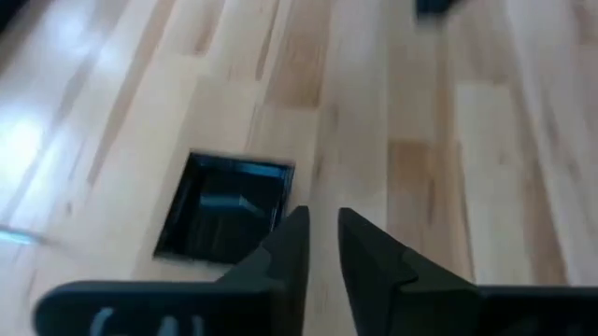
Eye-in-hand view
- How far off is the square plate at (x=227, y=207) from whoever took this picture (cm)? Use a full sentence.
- From the viewpoint of this photo, the square plate at (x=227, y=207) is 17.7 cm away.
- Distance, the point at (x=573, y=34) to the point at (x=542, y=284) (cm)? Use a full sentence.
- The Euclidean distance from the point at (x=573, y=34) to the point at (x=542, y=284) measures 18.5 cm.
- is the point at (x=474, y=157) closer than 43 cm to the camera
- yes
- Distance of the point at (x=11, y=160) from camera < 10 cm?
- no
